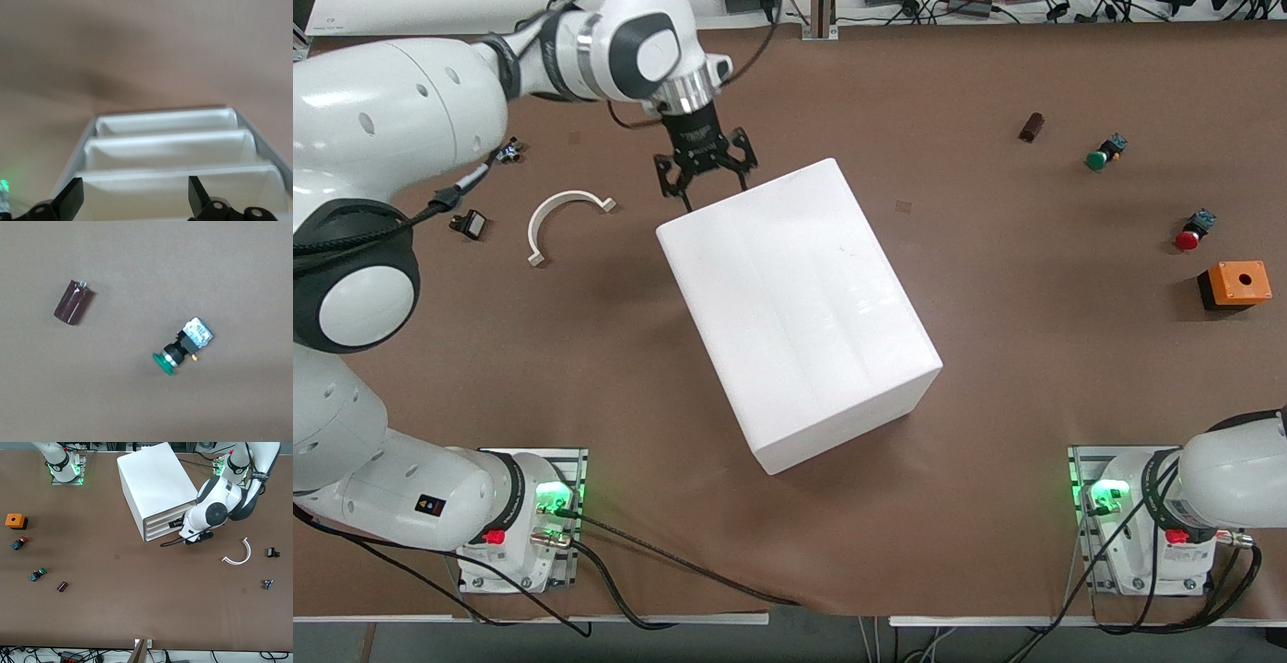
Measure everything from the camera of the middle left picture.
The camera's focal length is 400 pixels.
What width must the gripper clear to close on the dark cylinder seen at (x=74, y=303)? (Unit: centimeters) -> 3.4 cm
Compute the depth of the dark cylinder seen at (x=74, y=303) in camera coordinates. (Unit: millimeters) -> 504 mm
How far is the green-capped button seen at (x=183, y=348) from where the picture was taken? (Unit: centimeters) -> 51.2 cm
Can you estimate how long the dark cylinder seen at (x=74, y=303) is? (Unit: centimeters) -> 5.6 cm
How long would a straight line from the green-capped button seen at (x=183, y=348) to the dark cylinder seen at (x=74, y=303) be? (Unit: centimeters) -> 14.9 cm
